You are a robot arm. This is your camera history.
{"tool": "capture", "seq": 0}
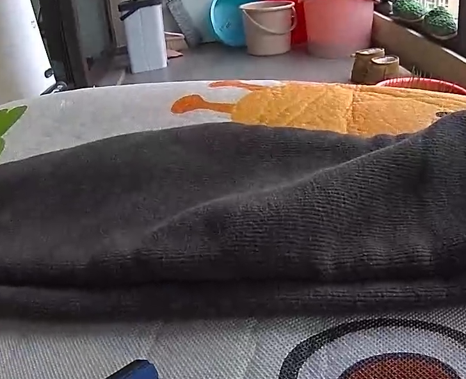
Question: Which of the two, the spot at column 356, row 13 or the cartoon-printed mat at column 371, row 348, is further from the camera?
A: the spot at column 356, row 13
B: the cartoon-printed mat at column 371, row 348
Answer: A

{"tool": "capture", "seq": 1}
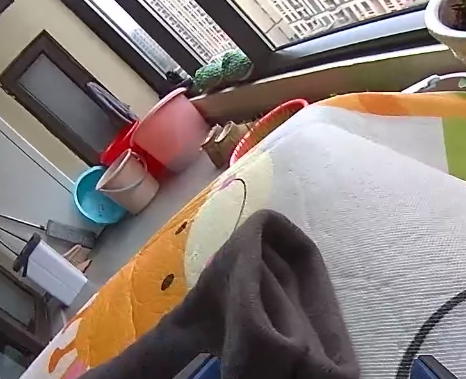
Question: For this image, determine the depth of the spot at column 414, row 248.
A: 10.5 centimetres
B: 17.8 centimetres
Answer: B

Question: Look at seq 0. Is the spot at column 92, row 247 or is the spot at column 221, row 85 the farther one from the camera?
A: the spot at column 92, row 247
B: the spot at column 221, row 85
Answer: B

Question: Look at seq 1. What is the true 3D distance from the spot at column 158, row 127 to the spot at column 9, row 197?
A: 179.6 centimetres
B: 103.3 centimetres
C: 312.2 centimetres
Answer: B

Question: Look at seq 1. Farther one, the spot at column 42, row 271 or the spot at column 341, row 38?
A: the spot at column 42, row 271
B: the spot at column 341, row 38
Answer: A

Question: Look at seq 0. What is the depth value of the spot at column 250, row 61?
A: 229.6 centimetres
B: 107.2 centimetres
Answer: A

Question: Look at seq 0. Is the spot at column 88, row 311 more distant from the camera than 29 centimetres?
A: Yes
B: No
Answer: B

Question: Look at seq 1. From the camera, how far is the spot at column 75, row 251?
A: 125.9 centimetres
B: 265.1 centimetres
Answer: B

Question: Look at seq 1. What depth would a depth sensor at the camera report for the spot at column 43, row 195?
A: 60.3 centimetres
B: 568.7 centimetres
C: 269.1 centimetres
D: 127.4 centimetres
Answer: C

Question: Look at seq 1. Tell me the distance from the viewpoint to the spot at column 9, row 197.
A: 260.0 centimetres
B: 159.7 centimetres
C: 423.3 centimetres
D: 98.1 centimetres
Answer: A

